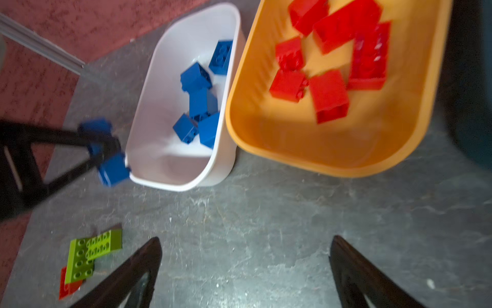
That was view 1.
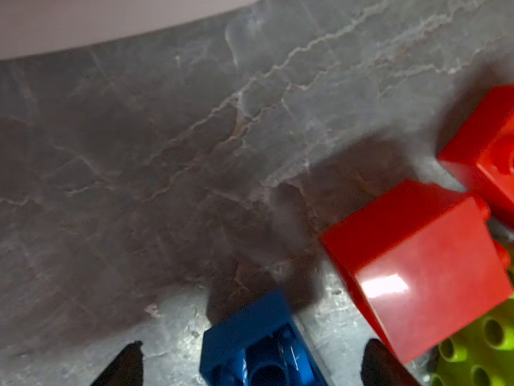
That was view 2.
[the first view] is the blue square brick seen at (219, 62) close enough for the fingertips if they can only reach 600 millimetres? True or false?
true
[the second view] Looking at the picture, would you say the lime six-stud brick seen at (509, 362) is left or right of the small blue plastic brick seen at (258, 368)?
right
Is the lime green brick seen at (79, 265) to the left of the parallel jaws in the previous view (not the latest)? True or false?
true
